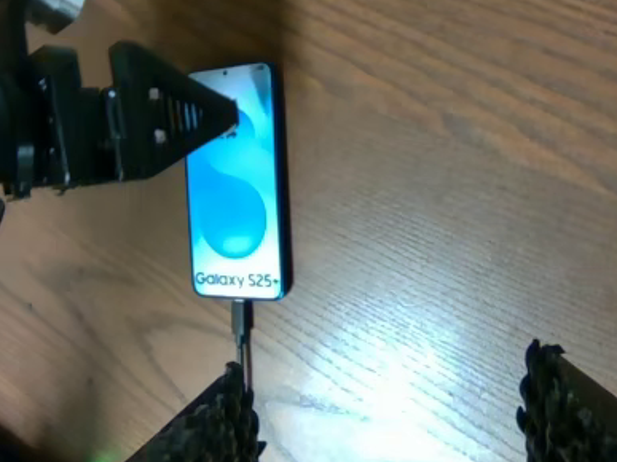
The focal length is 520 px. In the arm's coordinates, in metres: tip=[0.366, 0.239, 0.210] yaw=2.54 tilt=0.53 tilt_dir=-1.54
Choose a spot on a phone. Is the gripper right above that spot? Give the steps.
Phone: pixel (241, 191)
Spot straight below the gripper: (498, 277)
Offset right in the picture: about -0.166 m
Offset up in the picture: about 0.051 m
Picture right, in the arm's axes = (cos(yaw), sin(yaw)) = (cos(2.54), sin(2.54)) = (-0.824, 0.566)
Picture up, in the arm's axes = (-sin(yaw), cos(yaw)) = (-0.566, -0.824)
Move = offset right * picture right + offset up * picture up = -0.166 * (-0.824, 0.566) + 0.051 * (-0.566, -0.824) = (0.108, -0.136) m
Goal = tip + move = (0.366, 0.239) + (0.108, -0.136) = (0.474, 0.103) m
Distance to move = sqrt(0.108^2 + (-0.136)^2) = 0.174 m
Lined up (within 0.02 m)? 0.174 >= 0.02, so no
